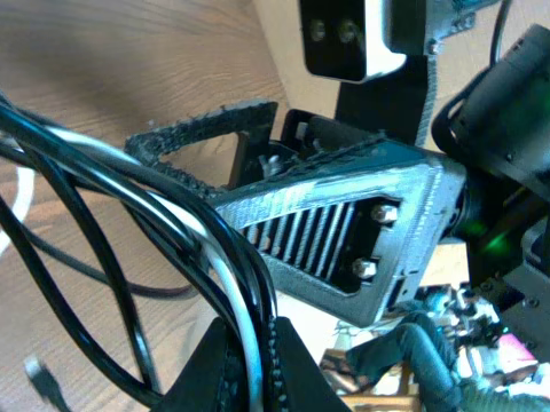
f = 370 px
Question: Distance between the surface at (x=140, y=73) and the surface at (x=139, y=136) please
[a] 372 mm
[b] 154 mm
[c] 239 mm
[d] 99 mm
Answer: a

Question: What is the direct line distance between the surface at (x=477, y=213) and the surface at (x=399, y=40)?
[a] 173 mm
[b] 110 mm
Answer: b

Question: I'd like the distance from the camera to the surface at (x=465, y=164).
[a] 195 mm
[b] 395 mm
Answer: a

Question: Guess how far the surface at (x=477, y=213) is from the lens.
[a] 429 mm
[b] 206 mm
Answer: b

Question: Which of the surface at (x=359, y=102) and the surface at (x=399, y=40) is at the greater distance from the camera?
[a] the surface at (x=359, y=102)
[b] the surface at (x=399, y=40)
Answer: a

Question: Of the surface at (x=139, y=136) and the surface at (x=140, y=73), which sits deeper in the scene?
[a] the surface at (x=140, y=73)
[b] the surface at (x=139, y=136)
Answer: a

